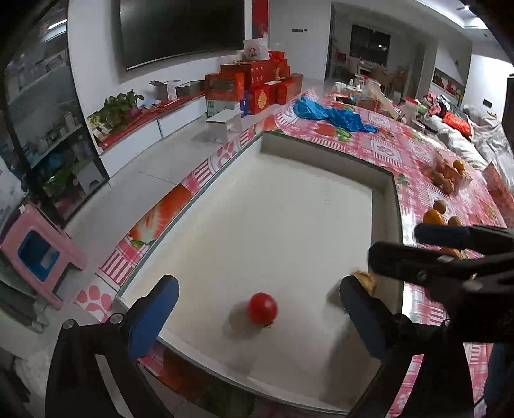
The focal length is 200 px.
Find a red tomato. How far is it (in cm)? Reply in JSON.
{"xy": [262, 308], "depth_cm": 13.1}
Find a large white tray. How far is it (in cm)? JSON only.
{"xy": [384, 190], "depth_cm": 25.0}
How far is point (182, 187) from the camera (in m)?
0.205
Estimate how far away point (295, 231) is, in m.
0.206
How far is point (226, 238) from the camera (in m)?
0.199
